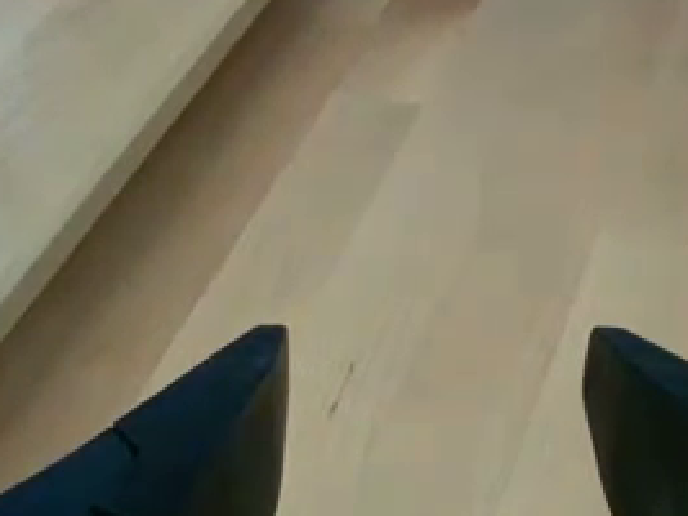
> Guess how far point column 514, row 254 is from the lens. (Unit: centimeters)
31.8
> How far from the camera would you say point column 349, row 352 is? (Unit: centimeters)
31.0
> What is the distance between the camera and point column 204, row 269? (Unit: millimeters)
350
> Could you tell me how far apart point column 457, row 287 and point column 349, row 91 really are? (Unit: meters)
0.127
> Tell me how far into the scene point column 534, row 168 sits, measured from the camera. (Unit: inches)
13.5
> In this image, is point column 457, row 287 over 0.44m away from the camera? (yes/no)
no
